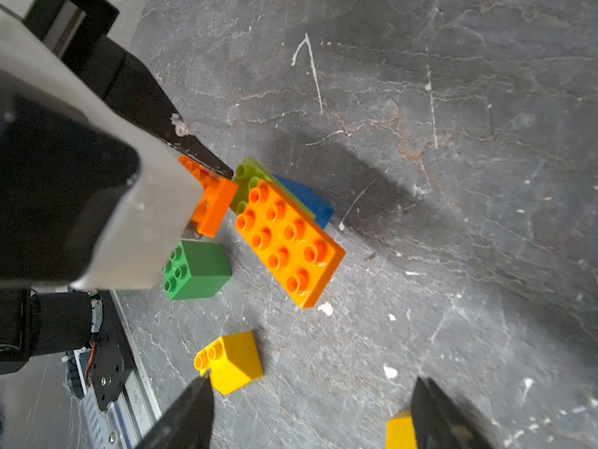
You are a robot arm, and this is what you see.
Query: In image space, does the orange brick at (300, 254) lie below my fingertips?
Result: No.
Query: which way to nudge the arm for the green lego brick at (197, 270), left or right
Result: Pretty sure it's left.
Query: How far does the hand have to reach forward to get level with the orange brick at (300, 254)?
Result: 6.8 cm ahead.
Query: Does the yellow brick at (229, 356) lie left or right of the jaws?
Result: My answer: left.
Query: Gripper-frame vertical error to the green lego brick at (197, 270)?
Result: The gripper should go 6.3 cm down.
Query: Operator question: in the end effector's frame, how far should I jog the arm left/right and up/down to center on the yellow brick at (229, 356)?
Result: Shift 6.1 cm left and 9.6 cm down.
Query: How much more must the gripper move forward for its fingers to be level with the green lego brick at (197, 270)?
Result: I'd say 13.9 cm.
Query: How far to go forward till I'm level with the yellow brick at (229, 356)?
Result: About 9.4 cm, forward only.
